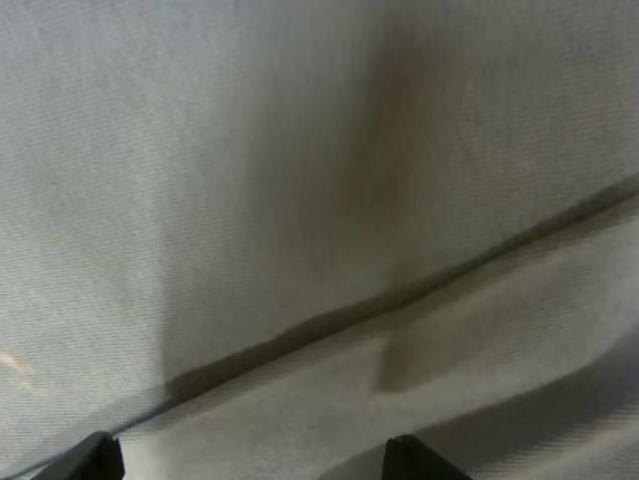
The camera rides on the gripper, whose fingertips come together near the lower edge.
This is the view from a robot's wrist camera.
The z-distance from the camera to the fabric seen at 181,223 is 4 inches.
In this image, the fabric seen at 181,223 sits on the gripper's left.
